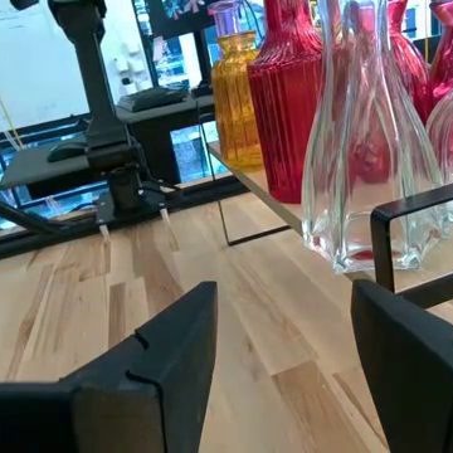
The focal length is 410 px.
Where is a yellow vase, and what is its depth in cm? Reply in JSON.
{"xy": [242, 155], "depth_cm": 36.2}
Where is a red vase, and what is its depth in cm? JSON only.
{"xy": [286, 64], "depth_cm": 23.4}
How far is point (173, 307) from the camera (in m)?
0.09
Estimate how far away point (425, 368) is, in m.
0.07
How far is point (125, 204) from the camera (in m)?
0.73
